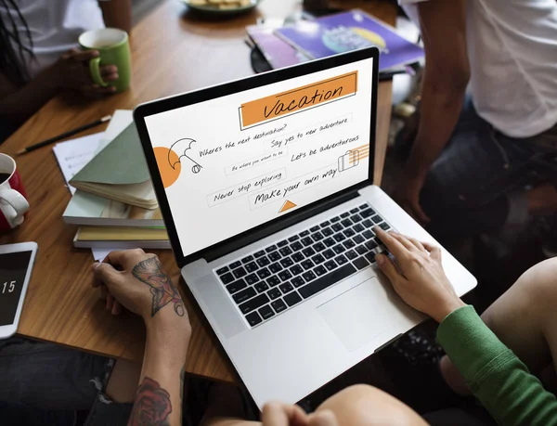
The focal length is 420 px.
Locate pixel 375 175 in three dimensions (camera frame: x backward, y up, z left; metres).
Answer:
(-0.85, 0.08, -0.20)

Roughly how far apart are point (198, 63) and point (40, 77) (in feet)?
1.30

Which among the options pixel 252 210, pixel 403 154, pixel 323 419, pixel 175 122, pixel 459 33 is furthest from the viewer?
pixel 403 154

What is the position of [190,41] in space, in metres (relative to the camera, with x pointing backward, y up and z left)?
(-1.23, 0.50, 0.26)

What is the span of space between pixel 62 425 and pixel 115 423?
0.63 ft

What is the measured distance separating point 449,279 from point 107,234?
58 cm

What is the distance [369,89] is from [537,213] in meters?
1.01

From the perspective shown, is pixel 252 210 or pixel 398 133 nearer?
pixel 252 210

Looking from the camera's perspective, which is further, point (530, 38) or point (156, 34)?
point (156, 34)

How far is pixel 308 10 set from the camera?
135cm

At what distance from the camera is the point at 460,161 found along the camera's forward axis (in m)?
1.29

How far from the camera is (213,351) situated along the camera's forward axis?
0.60 metres

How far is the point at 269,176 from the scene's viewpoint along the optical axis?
0.69 metres

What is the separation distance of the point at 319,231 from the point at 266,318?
0.20 metres

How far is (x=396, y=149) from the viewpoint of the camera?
1.91m

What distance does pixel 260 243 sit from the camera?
72 centimetres

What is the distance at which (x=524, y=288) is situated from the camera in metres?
0.74

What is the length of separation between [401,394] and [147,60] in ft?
3.65

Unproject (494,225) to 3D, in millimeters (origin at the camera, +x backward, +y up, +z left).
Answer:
(-1439, -45, -741)

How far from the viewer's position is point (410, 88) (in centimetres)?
194

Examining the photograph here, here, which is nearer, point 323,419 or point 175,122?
point 323,419

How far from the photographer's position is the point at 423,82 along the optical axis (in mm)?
1143

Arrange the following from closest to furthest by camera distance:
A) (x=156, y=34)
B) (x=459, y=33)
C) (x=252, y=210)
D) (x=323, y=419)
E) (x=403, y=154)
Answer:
1. (x=323, y=419)
2. (x=252, y=210)
3. (x=459, y=33)
4. (x=156, y=34)
5. (x=403, y=154)
